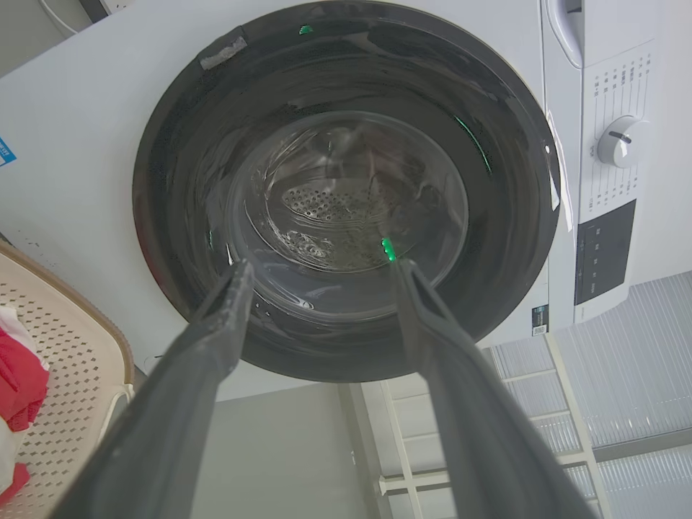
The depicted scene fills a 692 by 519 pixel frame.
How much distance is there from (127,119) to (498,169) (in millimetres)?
412

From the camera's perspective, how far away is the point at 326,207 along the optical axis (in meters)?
0.49

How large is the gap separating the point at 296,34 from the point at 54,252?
46.3cm

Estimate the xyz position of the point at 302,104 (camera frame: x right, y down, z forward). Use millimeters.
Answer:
(-45, -161, 359)

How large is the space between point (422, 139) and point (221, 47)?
0.22 m

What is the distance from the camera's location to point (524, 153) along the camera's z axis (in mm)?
367

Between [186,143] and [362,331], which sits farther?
[362,331]

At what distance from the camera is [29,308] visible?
0.43 metres

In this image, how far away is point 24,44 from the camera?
0.62m

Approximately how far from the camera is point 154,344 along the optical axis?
60.5 cm

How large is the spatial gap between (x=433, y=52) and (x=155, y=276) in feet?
1.36

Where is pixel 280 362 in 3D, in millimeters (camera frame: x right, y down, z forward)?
(-101, 157, 541)

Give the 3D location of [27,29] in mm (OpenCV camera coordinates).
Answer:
(-634, -458, 630)

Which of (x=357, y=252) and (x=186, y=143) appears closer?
(x=186, y=143)

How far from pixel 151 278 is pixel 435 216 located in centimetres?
41.6

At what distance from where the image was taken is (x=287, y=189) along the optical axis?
1.536 ft

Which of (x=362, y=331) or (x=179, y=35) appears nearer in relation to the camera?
(x=179, y=35)

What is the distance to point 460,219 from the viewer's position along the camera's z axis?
445 millimetres

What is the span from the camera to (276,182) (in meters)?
0.46

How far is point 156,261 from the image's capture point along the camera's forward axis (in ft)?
1.45

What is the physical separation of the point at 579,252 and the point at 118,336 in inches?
25.65
